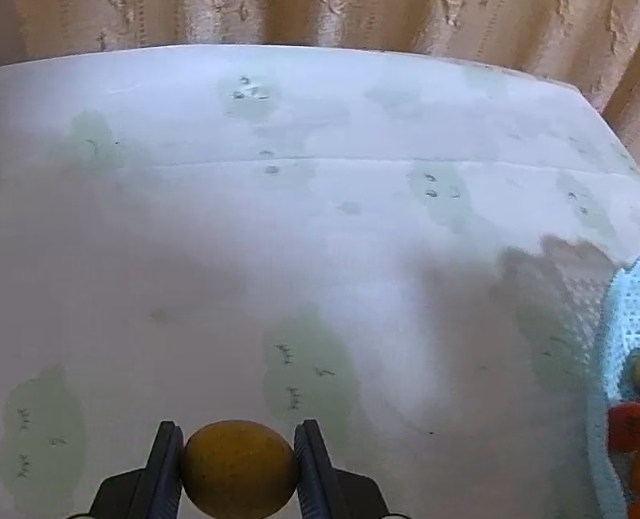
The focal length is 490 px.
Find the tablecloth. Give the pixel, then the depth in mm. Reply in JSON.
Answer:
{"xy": [84, 263], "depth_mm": 231}

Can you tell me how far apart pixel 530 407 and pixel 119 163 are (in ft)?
0.894

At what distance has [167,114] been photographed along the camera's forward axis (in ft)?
1.017

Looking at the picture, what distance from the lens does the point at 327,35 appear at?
53.3 centimetres

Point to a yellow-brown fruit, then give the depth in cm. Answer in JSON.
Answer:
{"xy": [237, 470], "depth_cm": 10.4}

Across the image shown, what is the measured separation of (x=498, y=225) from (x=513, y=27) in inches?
21.43

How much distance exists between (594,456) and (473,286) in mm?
119

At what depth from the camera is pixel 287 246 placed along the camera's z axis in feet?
0.863

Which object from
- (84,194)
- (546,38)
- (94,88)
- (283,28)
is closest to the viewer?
(84,194)

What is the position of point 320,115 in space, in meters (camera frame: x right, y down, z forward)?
(0.003, -0.102, 0.338)

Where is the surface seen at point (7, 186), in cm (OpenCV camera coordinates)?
(-18.6, -4.9, 25.2)

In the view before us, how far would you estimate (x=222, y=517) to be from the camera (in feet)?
0.342

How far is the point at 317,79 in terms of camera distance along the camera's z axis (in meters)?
0.358

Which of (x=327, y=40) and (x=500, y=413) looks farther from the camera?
(x=327, y=40)

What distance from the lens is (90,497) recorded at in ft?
0.545

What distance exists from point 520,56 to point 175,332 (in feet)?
2.366

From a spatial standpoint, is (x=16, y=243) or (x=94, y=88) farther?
(x=94, y=88)

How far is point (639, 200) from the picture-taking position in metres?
0.383

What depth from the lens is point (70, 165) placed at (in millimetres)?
269
